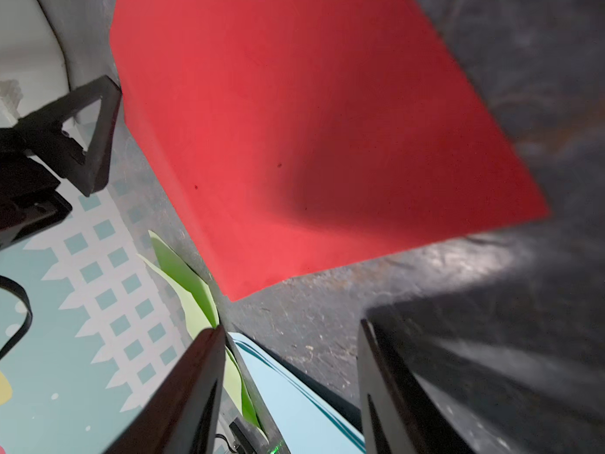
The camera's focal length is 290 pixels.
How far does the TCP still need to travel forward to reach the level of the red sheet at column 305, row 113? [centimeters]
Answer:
1.6 cm
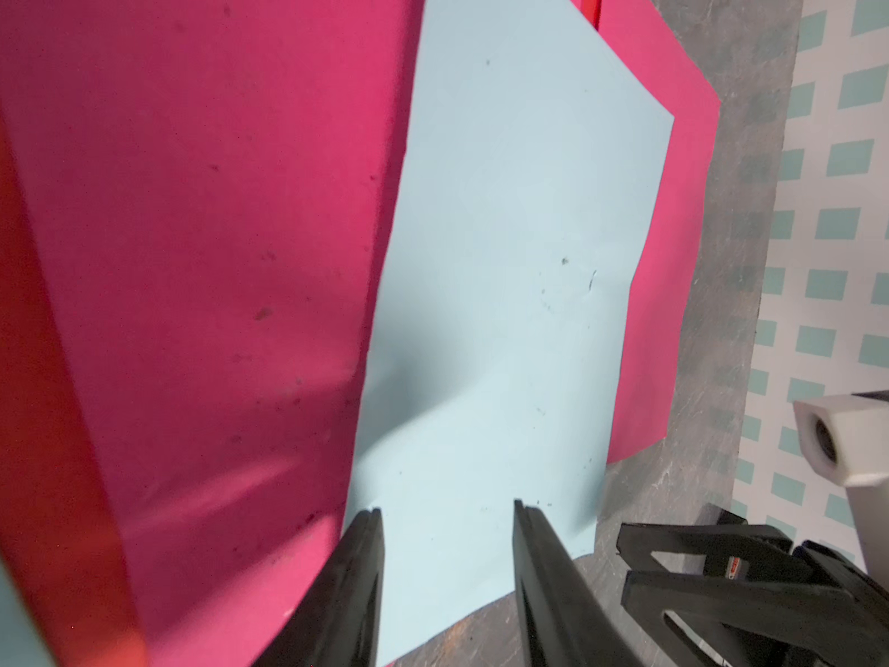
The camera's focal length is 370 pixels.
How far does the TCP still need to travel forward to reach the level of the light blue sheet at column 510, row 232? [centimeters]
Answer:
6.3 cm
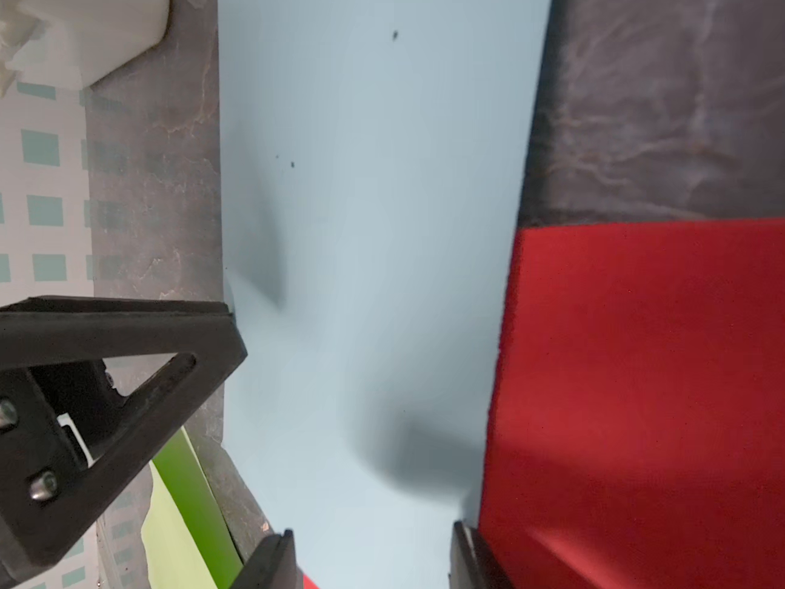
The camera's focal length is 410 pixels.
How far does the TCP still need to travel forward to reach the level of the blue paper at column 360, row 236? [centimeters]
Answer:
5.3 cm
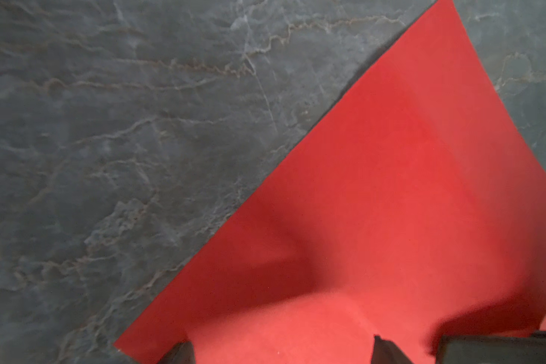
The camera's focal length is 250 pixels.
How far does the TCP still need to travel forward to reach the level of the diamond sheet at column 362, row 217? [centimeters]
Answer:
4.4 cm
